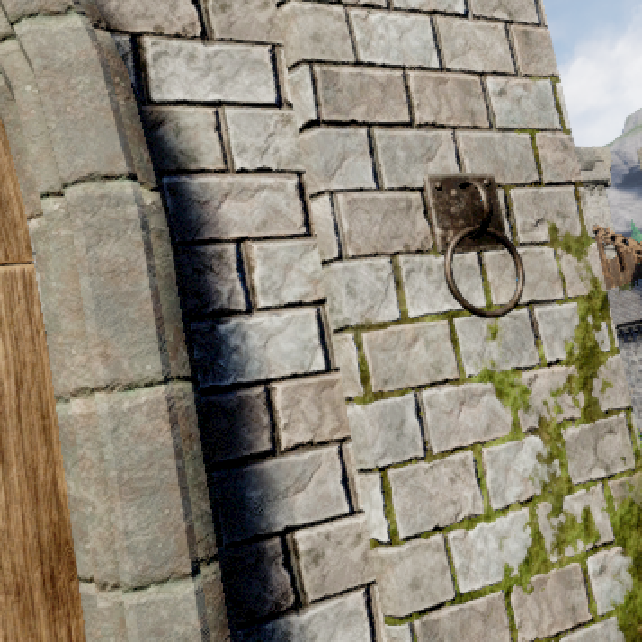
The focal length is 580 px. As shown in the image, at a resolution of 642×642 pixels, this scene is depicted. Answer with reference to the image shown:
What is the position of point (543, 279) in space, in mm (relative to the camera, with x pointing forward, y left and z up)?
(1762, -690, 125)

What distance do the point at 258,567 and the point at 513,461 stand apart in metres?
0.76

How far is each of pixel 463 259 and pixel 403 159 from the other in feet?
1.10

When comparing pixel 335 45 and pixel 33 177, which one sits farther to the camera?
pixel 335 45

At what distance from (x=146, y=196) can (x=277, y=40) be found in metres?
0.72

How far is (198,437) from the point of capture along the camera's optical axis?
1.17 meters

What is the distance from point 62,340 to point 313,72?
3.19 ft

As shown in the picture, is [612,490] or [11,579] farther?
[612,490]

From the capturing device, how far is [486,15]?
6.13 ft

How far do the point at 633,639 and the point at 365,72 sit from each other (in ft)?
6.00

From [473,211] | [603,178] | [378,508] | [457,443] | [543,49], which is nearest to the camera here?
[378,508]

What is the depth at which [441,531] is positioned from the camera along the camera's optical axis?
1.49 meters

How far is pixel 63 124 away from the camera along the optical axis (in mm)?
1129

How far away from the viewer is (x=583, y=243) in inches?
72.6

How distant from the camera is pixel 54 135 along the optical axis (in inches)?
44.3

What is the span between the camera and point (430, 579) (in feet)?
4.78

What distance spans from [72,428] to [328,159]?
0.93 m

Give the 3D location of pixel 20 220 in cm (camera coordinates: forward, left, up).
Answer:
(138, 70, 23)

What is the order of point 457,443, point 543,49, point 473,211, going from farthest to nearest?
point 543,49, point 473,211, point 457,443

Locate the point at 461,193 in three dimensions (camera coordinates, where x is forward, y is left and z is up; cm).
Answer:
(169, -41, 37)

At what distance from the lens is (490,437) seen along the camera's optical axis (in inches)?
62.7

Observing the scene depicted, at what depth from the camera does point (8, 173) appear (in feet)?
4.55

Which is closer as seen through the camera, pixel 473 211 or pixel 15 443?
pixel 15 443
